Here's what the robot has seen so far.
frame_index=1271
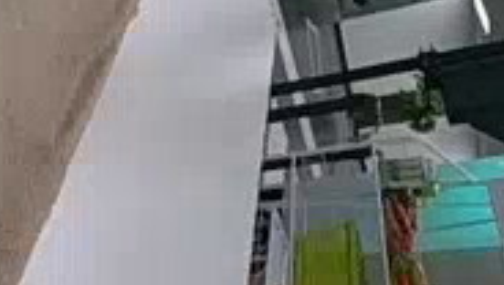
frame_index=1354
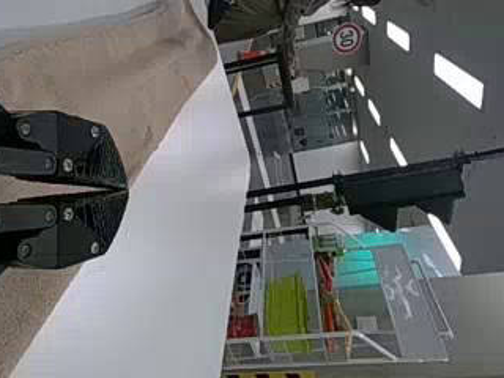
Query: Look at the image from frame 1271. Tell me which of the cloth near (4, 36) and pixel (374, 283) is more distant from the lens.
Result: Pixel (374, 283)
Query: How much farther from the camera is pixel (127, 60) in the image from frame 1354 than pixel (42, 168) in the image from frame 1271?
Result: 0.11 m
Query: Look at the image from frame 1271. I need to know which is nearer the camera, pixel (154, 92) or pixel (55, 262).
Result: Pixel (55, 262)
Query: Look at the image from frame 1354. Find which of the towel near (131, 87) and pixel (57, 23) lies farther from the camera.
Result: The towel near (131, 87)
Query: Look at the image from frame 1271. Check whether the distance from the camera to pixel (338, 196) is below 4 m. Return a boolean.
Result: True
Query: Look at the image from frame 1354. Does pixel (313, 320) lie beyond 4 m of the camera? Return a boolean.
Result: False
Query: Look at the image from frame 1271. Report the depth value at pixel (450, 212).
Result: 2.57 m
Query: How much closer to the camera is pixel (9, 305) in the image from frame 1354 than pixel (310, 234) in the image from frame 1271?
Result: 1.75 m
